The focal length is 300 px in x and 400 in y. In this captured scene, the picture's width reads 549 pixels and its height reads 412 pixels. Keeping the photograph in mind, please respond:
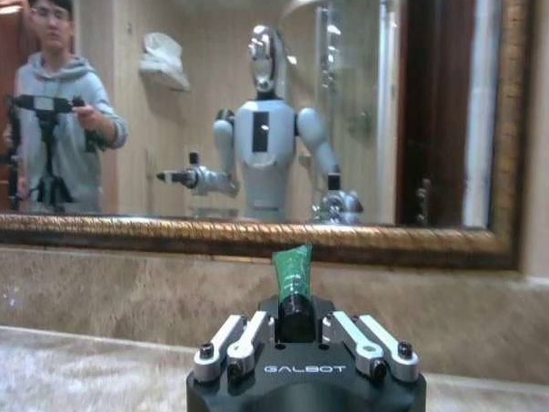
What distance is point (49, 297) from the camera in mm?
584

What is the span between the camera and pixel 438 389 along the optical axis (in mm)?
426

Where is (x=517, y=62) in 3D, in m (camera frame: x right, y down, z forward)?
(0.339, -0.150, 0.408)

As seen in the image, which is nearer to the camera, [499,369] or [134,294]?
[499,369]

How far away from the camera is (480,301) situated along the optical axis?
0.44 m

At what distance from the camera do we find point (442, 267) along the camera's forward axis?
1.470 ft

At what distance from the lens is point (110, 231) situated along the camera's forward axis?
0.54 metres

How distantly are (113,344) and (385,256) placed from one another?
500 millimetres

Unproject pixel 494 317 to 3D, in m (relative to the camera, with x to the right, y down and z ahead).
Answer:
(0.332, 0.127, 0.436)

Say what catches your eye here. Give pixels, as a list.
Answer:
- green stick [292, 269]

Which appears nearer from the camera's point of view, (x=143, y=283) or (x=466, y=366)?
(x=466, y=366)

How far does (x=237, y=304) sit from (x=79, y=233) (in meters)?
0.32

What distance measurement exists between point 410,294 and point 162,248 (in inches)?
16.73

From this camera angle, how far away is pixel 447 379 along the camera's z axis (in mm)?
449

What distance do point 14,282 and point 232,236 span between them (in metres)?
0.47

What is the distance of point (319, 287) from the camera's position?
483 millimetres

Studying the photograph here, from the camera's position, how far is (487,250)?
1.392 ft
